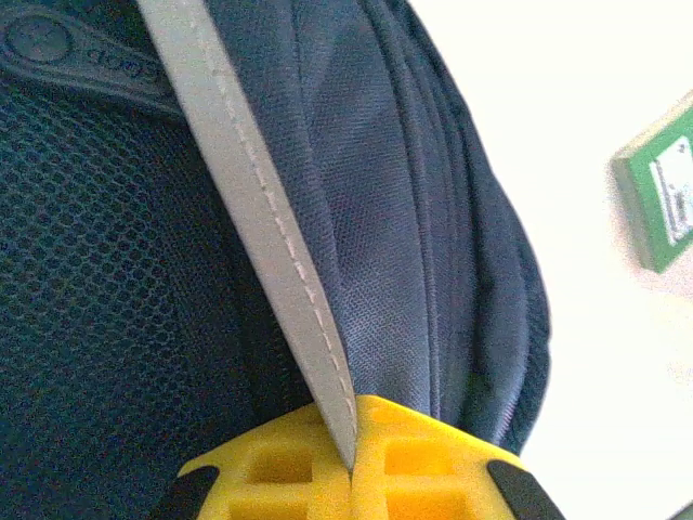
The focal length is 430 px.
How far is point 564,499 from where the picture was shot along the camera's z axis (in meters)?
0.302

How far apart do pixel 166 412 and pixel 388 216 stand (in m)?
0.068

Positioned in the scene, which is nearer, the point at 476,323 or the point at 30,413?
the point at 30,413

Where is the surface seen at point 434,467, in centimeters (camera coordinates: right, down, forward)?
(1.5, 3.5, 7.2)

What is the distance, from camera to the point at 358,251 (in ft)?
0.340

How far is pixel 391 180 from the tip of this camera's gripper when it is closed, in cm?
5.9

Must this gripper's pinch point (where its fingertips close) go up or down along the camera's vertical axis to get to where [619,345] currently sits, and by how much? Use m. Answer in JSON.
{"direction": "down", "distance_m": 0.029}

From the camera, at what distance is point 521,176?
24.7 cm

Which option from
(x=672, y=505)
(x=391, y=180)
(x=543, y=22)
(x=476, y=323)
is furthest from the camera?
(x=672, y=505)

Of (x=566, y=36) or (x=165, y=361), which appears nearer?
(x=165, y=361)

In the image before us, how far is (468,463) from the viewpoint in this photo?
0.209 ft

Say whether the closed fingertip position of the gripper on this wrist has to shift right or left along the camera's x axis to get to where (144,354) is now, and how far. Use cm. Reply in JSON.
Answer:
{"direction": "left", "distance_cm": 4.3}

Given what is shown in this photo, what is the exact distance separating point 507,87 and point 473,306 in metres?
0.156

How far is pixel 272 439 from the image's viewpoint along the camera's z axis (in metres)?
0.072

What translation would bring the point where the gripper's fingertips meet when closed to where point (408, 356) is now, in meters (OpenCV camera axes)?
(0.013, -0.010, 0.012)

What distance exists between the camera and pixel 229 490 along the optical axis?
0.058 metres

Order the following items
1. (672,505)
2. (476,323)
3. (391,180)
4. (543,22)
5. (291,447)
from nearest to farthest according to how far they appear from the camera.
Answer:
(291,447)
(391,180)
(476,323)
(543,22)
(672,505)

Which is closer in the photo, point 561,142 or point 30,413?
point 30,413

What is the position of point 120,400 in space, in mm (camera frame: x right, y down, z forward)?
(-46, 29, 86)

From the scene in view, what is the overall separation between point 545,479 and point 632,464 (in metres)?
0.102

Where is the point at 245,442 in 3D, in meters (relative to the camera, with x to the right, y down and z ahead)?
(-0.017, 0.031, 0.071)

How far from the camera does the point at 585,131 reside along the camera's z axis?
26.6 centimetres

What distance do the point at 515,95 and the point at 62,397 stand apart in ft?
0.812

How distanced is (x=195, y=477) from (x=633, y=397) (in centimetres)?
36.6

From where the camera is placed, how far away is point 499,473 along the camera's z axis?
0.061 m

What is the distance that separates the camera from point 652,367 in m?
0.330
